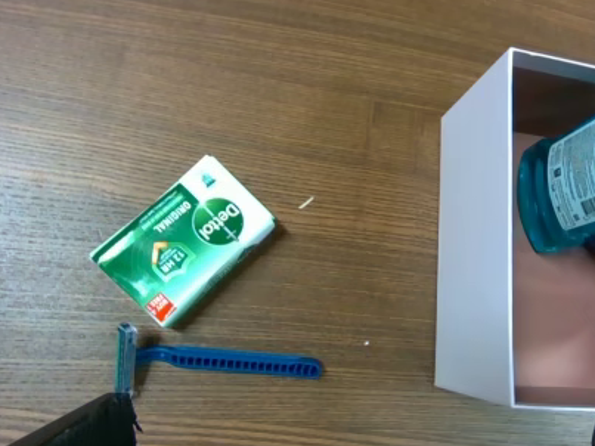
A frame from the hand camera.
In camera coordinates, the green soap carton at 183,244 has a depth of 26.3 cm.
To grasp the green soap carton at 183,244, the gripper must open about 5.5 cm.
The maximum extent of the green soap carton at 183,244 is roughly 8.4 cm.
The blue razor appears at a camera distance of 27.6 cm.
